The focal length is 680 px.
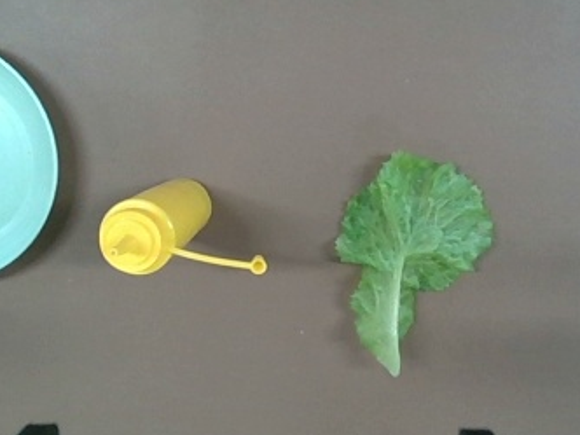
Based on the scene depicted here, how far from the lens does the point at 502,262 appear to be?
0.554 meters

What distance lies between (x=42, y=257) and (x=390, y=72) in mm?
326

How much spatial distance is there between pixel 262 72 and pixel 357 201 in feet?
0.422

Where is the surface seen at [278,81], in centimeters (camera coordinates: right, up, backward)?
(-0.9, 10.9, -53.9)

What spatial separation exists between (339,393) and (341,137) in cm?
21.9

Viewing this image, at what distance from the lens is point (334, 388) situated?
581mm

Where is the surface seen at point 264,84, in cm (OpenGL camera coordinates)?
(-2.0, 10.6, -54.0)

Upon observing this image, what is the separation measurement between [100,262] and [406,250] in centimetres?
25.4

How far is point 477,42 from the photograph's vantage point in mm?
525

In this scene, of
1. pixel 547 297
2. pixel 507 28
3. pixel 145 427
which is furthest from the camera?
pixel 145 427

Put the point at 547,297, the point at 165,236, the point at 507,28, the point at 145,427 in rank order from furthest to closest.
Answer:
the point at 145,427 > the point at 547,297 > the point at 507,28 > the point at 165,236

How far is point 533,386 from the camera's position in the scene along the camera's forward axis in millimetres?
571

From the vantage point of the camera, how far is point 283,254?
0.563 metres

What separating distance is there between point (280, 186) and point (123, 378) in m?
0.216

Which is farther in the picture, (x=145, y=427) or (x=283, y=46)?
(x=145, y=427)

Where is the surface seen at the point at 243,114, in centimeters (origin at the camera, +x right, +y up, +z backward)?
(-3.7, 8.3, -54.5)

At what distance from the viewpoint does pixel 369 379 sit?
0.578 m

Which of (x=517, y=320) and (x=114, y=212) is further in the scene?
(x=517, y=320)

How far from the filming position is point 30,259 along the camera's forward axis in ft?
1.887

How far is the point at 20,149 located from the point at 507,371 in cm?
44.4

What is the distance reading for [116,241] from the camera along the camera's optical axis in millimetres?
411

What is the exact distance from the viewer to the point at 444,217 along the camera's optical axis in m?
0.537

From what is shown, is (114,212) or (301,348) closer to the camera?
(114,212)
